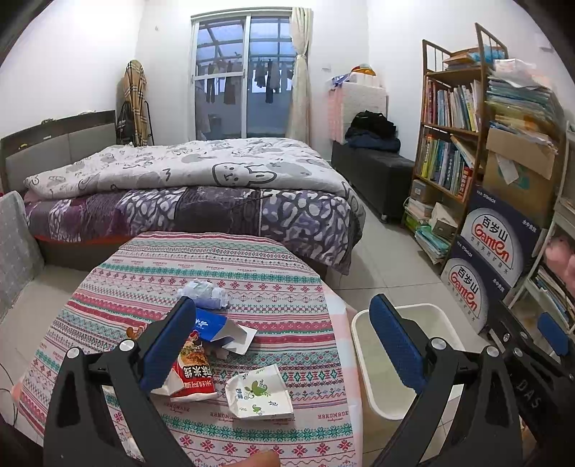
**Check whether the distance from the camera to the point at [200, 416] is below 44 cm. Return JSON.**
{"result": true}

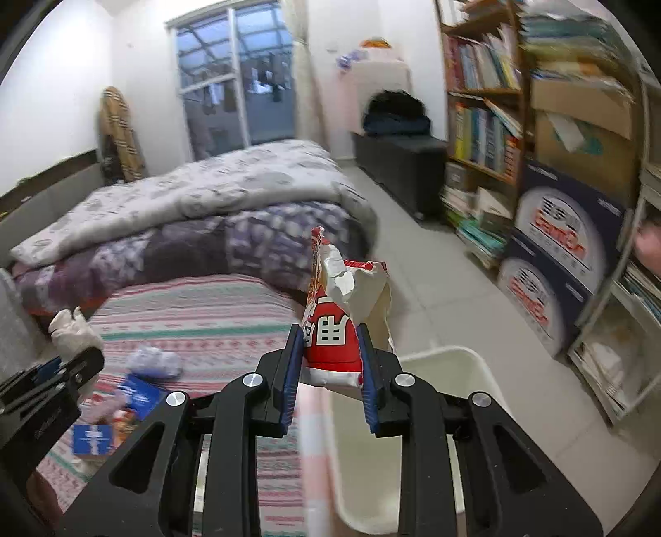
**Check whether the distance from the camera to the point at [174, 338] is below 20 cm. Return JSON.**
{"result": false}

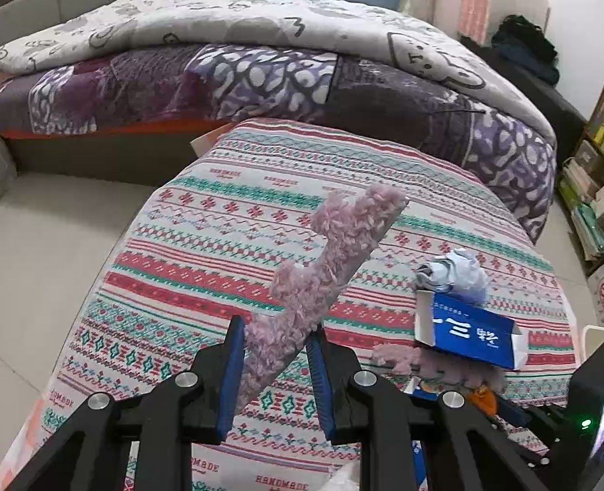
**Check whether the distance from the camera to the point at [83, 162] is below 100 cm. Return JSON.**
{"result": true}

